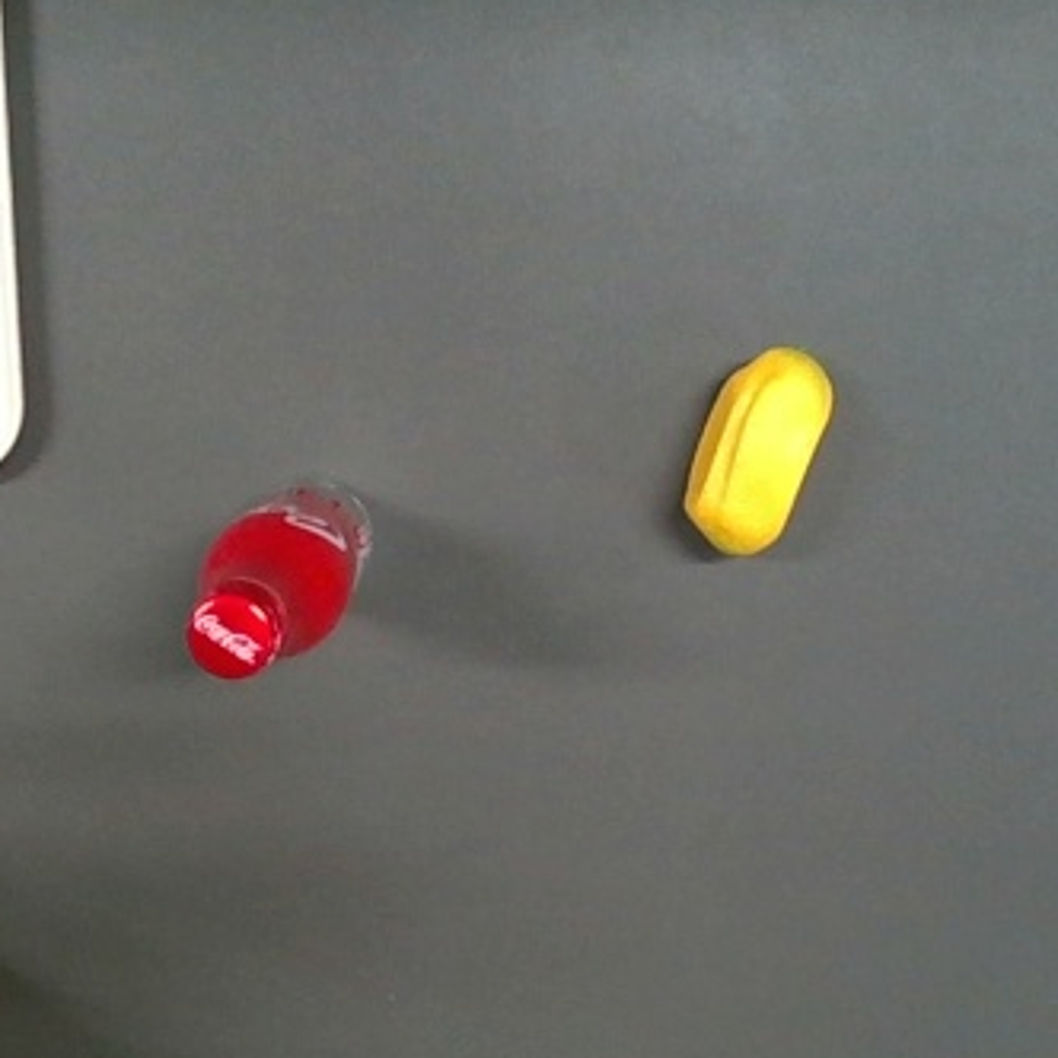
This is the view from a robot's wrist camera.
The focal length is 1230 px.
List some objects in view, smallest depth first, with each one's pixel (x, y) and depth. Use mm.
red Coca-Cola bottle: [278, 578]; 391 mm
yellow plastic object: [763, 431]; 474 mm

